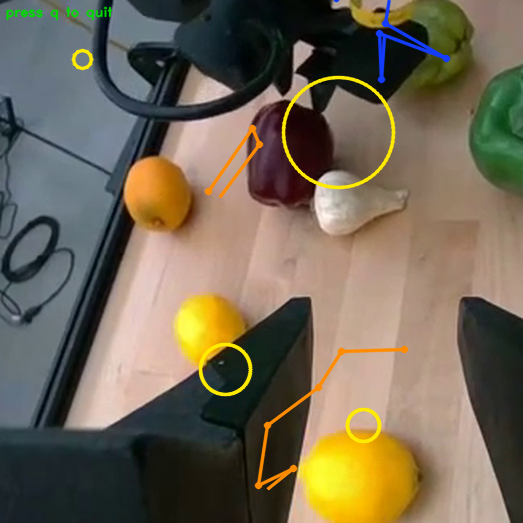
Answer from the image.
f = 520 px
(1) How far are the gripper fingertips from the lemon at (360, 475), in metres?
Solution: 0.206 meters
